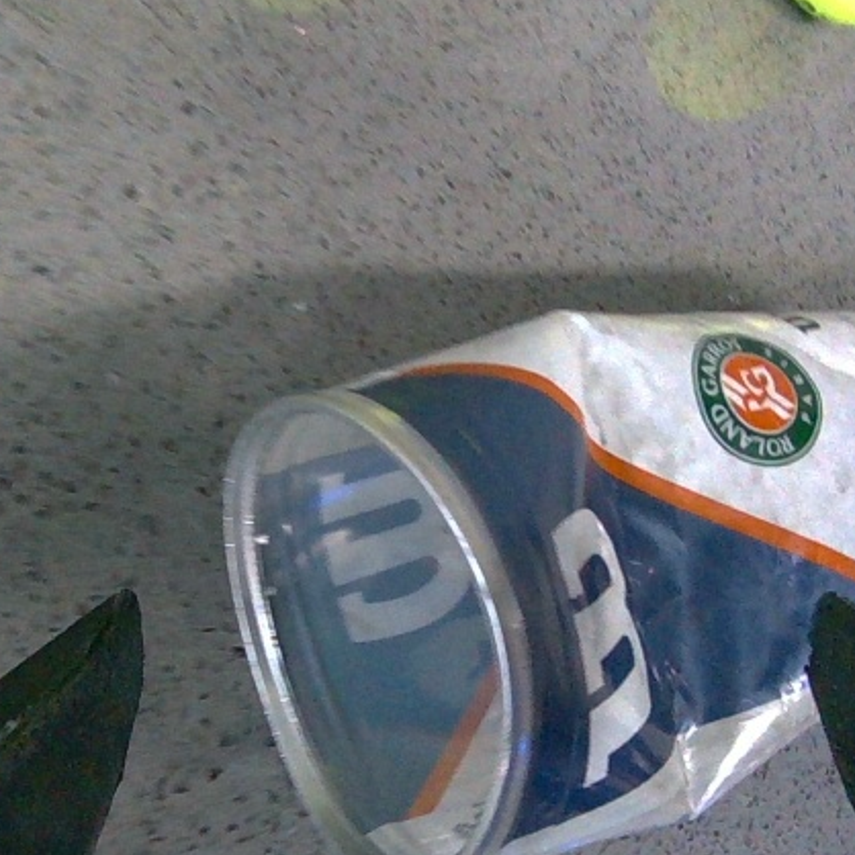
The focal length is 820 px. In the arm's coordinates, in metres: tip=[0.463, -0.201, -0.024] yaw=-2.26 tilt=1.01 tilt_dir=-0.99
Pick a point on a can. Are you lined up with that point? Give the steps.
Can: at (532, 559)
Spot straight below the gripper: (465, 630)
Error right in the image ≈ 0.011 m
Error up in the image ≈ 0.010 m
Image right, in the arm's axes = (cos(yaw), sin(yaw)) = (cos(-2.26), sin(-2.26)) = (-0.636, -0.772)
Image up, in the arm's axes = (-sin(yaw), cos(yaw)) = (0.772, -0.636)
Move = error right * image right + error up * image up = 0.011 * (-0.636, -0.772) + 0.010 * (0.772, -0.636) = (0.001, -0.015) m
New position = tip + move = (0.463, -0.201) + (0.001, -0.015) = (0.464, -0.216) m
Distance to move = sqrt(0.001^2 + (-0.015)^2) = 0.015 m
Lined up (within 0.02 m)? 0.015 < 0.02, so yes
